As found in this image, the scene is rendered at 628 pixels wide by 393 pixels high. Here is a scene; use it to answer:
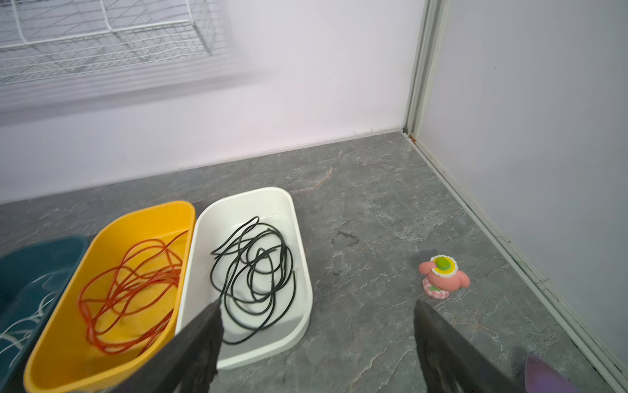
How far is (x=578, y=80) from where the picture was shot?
0.27 metres

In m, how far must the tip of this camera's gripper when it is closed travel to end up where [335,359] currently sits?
0.24

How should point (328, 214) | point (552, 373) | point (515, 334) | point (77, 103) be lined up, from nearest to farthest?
point (552, 373) → point (515, 334) → point (328, 214) → point (77, 103)

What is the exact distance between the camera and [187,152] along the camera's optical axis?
1.964 ft

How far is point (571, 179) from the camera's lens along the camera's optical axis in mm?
290

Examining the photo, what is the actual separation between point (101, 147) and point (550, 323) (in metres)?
0.93

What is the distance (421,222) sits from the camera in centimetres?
40.2

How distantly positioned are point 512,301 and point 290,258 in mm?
320

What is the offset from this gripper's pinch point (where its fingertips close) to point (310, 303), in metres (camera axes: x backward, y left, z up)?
(-0.165, 0.007, -0.076)

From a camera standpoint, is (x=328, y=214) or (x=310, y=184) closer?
(x=328, y=214)

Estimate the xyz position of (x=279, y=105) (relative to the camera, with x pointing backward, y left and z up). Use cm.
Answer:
(-56.6, 9.7, 20.0)

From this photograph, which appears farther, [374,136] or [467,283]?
[374,136]

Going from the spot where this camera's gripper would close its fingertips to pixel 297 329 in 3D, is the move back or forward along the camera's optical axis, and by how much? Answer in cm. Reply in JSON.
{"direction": "forward", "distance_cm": 14.8}

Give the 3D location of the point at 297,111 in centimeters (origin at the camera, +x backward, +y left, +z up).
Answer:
(-58.1, 5.3, 19.2)

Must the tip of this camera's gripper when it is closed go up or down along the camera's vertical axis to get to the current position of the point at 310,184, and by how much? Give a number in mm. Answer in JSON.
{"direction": "up", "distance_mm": 59}

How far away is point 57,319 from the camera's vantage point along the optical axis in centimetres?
28.3

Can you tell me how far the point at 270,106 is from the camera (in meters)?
0.56

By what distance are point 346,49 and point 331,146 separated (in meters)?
0.21

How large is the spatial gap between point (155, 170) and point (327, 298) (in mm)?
580

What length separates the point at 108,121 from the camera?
20.60 inches

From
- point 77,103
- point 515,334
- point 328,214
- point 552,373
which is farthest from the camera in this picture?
point 77,103

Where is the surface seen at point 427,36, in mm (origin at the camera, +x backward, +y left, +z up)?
(-495, -248, 321)

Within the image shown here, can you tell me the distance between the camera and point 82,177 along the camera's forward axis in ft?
1.94

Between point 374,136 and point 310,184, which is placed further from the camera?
point 374,136

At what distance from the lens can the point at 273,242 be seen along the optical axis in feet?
1.31

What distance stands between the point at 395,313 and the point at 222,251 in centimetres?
29.8

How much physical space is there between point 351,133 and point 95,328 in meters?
0.64
